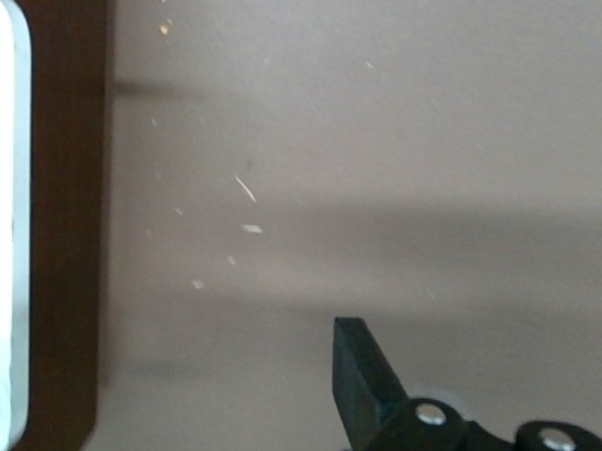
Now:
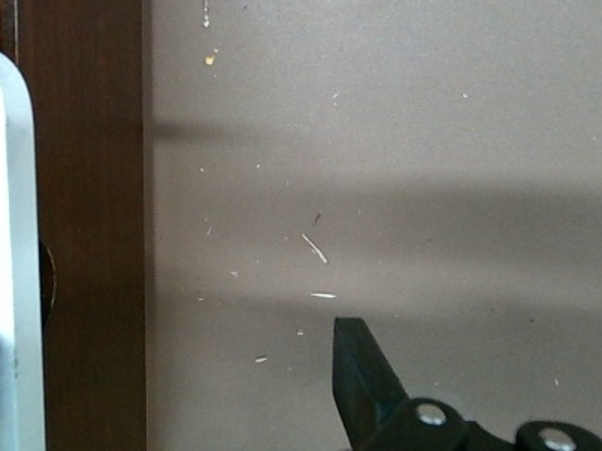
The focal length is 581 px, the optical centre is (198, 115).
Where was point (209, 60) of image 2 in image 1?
[164, 29]
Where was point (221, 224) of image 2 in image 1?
[169, 169]
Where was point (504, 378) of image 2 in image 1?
[392, 295]
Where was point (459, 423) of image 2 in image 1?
on the gripper
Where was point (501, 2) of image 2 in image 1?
out of view
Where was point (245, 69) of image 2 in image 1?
[193, 38]
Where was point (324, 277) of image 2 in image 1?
[253, 213]
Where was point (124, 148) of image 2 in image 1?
[89, 100]
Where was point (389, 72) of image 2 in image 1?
[310, 44]
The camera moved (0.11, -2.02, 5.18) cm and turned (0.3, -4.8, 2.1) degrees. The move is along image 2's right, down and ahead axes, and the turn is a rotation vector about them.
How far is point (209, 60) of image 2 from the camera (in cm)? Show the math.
Match in image 1: (164, 29)
Lens distortion: small
Corrected for the turn = (164, 29) rotated by (-0.3, 4.8, -2.1) degrees = (210, 33)
Disparity in y = 33 - 60 = -27 px
Pixels from centre = 33 - 115 = -82 px
Depth = (focal length · move down - pixels from centre · move ahead) / disparity = (581 · (-2.02) - (-82) · 5.18) / (-27) = (-1173.62 - (-424.76)) / (-27) = -748.86 / (-27) = 27.7 cm
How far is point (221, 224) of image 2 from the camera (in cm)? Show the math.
Match in image 1: (169, 169)
Lens distortion: small
Corrected for the turn = (169, 169) rotated by (-0.3, 4.8, -2.1) degrees = (220, 172)
Disparity in y = 172 - 224 = -52 px
Pixels from centre = 172 - 115 = 57 px
Depth = (focal length · move down - pixels from centre · move ahead) / disparity = (581 · (-2.02) - 57 · 5.18) / (-52) = (-1173.62 - 295.26) / (-52) = -1468.88 / (-52) = 28.2 cm
